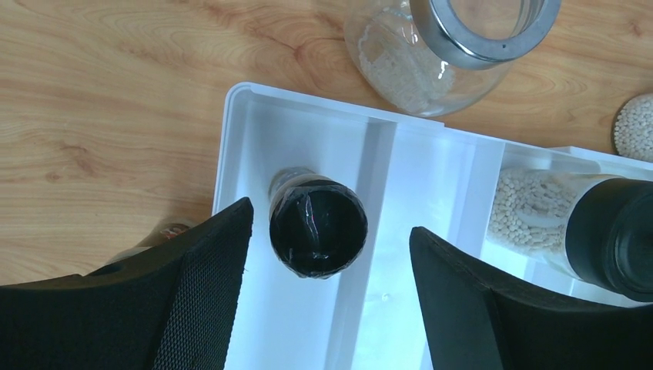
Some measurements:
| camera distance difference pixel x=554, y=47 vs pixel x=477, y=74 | 105 millimeters |
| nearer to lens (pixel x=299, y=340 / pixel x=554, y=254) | Pixel x=554, y=254 |
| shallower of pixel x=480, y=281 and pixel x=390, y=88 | Pixel x=480, y=281 |
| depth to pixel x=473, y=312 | 85 millimeters |
